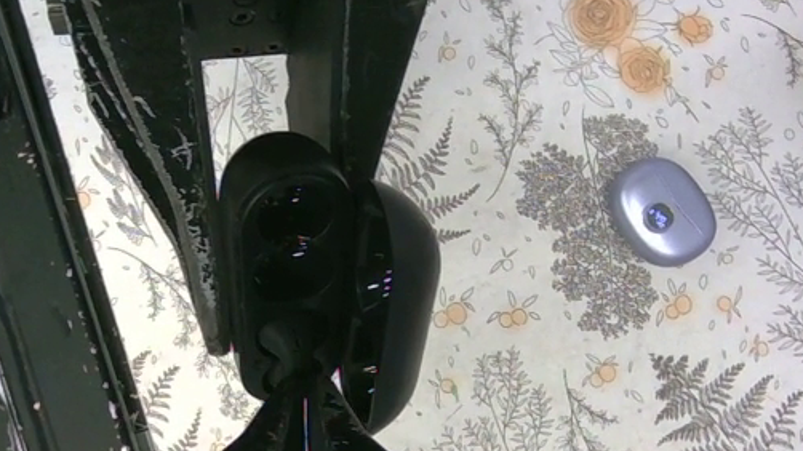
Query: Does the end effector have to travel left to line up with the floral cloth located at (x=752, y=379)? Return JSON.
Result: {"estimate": false}
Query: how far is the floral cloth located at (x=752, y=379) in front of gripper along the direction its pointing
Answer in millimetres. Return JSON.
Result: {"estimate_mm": 143}
